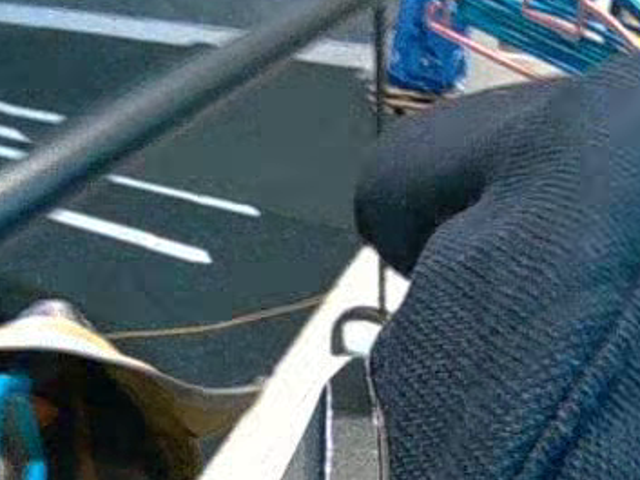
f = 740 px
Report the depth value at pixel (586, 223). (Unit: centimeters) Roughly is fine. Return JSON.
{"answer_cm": 7}

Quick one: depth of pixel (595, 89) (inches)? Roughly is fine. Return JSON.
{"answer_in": 4}

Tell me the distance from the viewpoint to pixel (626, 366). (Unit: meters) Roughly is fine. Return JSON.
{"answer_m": 0.07}

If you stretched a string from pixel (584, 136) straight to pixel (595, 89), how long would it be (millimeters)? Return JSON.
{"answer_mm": 11}

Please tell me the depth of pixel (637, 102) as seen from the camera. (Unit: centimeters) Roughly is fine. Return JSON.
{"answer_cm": 9}

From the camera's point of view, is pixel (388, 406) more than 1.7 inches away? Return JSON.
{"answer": true}

